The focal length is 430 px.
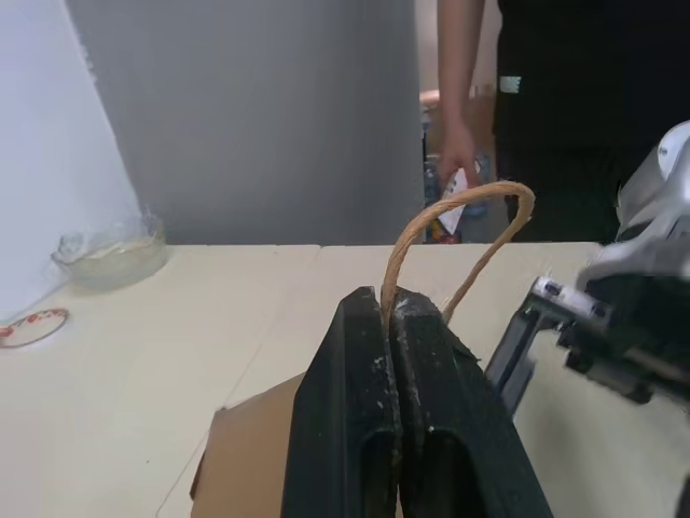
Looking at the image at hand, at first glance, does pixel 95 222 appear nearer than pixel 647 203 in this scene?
No

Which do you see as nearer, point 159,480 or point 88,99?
point 159,480

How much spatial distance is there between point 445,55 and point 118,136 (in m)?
0.61

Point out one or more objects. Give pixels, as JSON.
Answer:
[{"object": "bag handle", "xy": [473, 212]}]

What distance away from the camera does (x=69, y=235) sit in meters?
0.70

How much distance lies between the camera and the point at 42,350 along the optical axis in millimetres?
533

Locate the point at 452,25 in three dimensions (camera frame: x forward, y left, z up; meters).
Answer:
(0.720, -0.186, 0.408)

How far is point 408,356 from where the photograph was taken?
0.219 ft

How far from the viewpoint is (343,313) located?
0.260ft

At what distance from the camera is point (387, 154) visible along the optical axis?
929 millimetres

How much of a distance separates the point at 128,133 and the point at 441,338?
2.750 feet

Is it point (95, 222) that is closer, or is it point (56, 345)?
point (56, 345)

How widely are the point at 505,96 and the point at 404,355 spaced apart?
801 millimetres

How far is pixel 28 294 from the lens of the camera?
63.9 centimetres

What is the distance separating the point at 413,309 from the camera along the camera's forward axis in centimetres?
7.9

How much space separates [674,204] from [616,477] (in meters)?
0.20

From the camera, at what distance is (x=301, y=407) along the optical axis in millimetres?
63

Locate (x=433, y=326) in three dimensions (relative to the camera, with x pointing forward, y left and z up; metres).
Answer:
(0.074, -0.016, -0.011)
